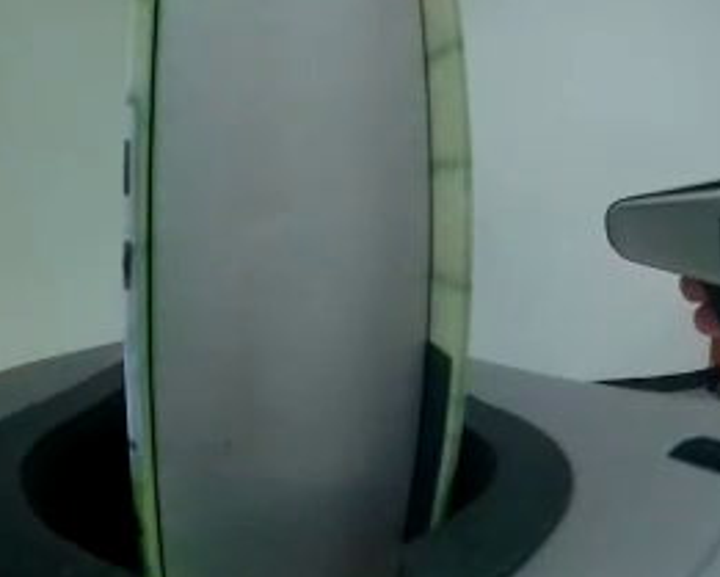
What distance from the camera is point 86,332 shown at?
0.95m

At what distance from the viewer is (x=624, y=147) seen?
1728 mm

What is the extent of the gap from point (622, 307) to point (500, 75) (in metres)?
1.19

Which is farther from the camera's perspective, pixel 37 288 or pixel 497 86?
pixel 497 86

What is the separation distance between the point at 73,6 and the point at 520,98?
1.83 metres

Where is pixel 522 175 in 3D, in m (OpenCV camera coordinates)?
(0.751, -0.468, 1.864)

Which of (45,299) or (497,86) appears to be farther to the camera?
(497,86)

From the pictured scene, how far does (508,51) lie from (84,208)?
1860 millimetres

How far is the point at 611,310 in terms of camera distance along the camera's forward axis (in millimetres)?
1944

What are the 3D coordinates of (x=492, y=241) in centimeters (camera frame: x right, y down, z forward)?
(61.0, -19.3, 197.2)

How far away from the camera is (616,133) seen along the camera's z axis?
1719 millimetres

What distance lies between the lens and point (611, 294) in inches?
75.71

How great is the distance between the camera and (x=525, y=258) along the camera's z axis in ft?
6.43

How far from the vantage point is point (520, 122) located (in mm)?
1803

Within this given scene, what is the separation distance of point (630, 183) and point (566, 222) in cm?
33.2

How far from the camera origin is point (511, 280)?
2000 millimetres

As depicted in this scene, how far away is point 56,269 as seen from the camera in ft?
2.75

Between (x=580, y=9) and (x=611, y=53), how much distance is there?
0.24 m

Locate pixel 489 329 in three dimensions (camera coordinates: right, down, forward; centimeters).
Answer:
(60.5, 20.7, 208.3)

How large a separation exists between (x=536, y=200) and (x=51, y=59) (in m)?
1.94
